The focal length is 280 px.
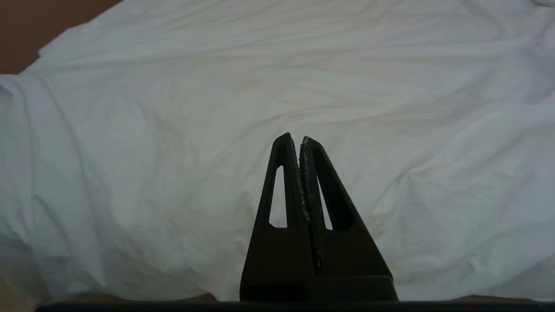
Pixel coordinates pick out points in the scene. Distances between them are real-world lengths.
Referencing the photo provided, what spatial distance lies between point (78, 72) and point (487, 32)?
0.917 metres

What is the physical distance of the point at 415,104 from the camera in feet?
1.543

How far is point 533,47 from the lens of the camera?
60.4 centimetres

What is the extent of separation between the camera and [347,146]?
39.6 centimetres

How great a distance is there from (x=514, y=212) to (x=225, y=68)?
509 mm

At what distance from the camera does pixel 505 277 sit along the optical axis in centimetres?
34.7

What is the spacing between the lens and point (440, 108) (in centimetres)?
45.8

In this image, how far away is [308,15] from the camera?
76.9 cm

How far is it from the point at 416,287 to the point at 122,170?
1.458ft

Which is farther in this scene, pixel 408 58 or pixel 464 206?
pixel 408 58

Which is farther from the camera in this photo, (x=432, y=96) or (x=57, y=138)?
(x=432, y=96)

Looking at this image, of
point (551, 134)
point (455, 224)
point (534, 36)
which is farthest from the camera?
point (534, 36)

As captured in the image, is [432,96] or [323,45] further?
[323,45]

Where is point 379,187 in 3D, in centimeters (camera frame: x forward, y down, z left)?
(36.3, 4.0, -13.2)

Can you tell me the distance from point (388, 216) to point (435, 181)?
0.277 feet

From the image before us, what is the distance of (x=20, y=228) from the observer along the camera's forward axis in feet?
1.417

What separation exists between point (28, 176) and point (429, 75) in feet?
2.346

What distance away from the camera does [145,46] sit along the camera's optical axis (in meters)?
0.621

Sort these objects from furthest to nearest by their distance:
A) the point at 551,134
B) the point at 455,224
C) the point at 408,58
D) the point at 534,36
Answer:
the point at 534,36
the point at 408,58
the point at 551,134
the point at 455,224

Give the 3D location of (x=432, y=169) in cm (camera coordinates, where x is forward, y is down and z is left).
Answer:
(38.7, 1.8, -21.7)

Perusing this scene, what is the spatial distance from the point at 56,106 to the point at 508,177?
2.320 ft

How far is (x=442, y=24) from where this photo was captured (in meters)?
0.723
